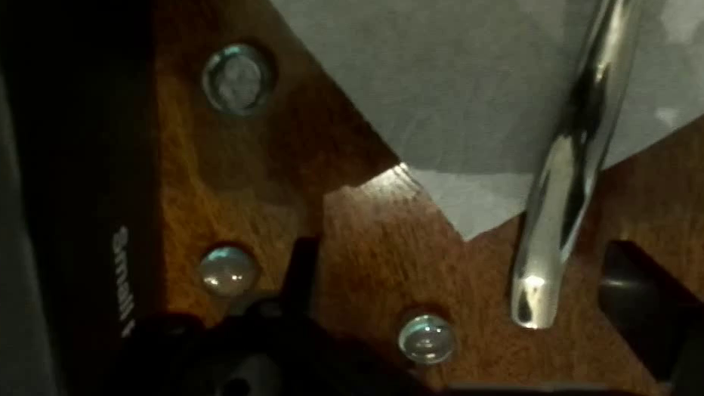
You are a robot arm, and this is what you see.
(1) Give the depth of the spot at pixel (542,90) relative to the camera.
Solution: Depth: 14.5 cm.
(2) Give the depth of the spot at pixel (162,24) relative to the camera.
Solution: Depth: 14.5 cm.
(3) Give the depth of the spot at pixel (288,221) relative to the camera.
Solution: Depth: 17.0 cm.
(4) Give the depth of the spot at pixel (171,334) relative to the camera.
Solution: Depth: 10.6 cm.
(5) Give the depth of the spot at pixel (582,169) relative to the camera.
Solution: Depth: 14.2 cm.
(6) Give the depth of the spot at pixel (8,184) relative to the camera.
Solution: Depth: 9.5 cm.
